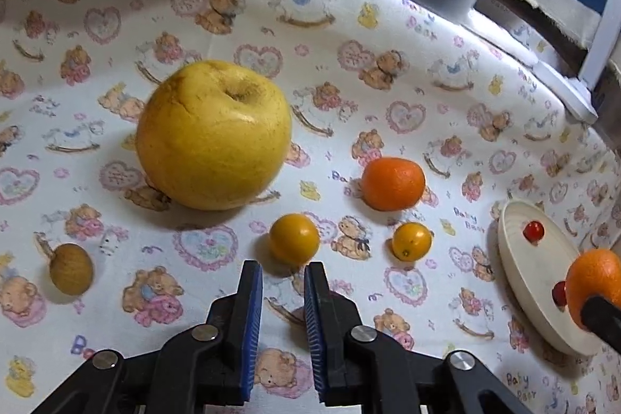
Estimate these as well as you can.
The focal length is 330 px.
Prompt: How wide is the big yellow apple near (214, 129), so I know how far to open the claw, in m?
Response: 0.080 meters

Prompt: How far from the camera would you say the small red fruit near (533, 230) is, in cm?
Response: 28.1 centimeters

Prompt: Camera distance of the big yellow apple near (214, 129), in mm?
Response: 151 millimeters

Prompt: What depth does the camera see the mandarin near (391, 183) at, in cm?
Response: 22.2 centimeters

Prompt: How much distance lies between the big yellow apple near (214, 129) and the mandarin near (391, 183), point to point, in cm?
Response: 13.4 centimeters

